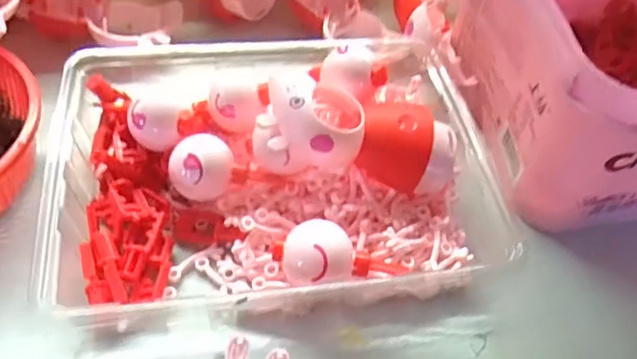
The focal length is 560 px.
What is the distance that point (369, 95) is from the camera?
0.31 m

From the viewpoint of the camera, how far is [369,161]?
0.963 ft

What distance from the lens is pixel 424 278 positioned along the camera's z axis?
28.2 cm

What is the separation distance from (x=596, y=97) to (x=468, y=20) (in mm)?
143

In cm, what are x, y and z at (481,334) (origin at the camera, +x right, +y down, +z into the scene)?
(8.2, 7.8, 28.4)

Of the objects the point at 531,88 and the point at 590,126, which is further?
the point at 531,88

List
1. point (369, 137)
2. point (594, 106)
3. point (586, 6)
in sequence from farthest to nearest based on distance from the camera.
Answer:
point (586, 6) → point (369, 137) → point (594, 106)

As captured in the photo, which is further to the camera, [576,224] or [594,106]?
[576,224]

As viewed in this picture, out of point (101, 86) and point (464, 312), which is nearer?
point (464, 312)

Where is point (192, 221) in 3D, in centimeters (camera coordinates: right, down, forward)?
(-6.7, 2.2, 30.2)

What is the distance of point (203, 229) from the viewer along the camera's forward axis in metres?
0.30

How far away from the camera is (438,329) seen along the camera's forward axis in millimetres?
286

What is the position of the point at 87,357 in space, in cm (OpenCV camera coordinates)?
(-10.8, 8.3, 26.2)

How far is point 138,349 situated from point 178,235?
6.2 centimetres

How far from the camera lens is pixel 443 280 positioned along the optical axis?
28.5 centimetres

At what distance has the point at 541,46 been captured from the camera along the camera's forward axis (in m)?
0.29

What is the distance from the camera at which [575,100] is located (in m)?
0.26

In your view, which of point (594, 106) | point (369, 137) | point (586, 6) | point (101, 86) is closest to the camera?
point (594, 106)

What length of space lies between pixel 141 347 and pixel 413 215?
0.501 ft

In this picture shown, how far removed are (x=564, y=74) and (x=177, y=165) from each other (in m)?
0.20

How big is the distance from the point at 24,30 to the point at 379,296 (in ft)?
0.95

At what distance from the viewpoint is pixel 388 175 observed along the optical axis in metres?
0.30

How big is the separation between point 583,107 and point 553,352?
123mm
